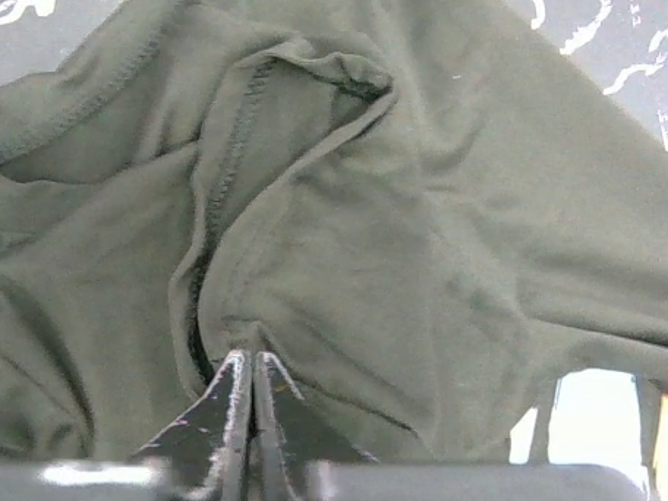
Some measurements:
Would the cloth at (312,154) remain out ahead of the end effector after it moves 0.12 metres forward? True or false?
False.

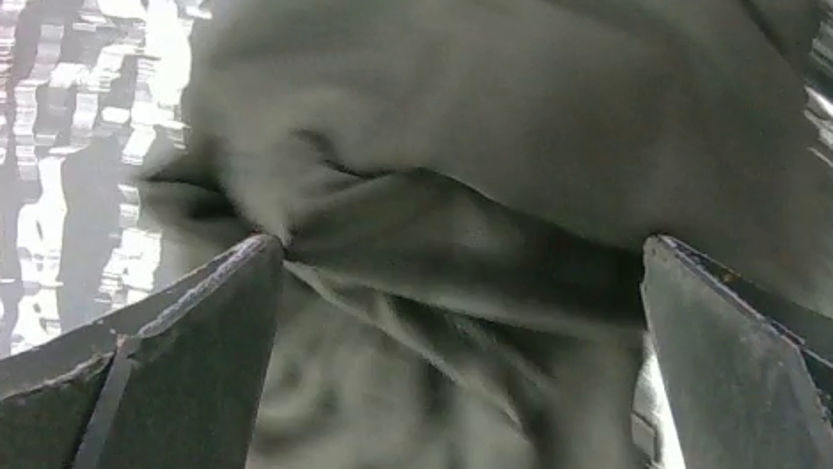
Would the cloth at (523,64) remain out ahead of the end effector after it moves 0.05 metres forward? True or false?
False.

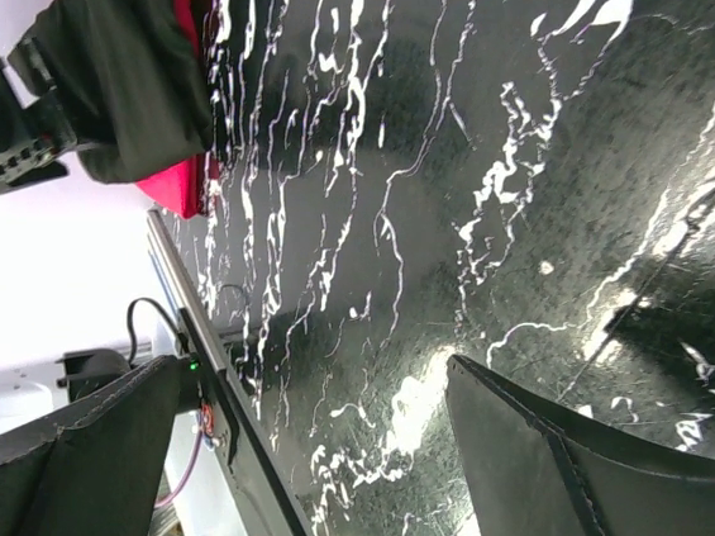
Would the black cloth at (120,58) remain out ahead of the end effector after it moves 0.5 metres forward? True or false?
False.

